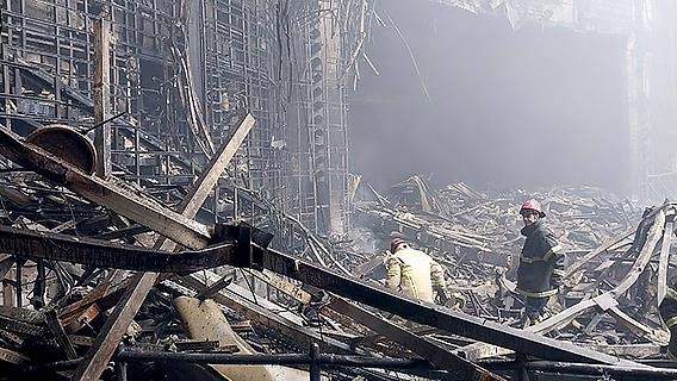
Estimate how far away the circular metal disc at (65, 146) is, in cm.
240.4
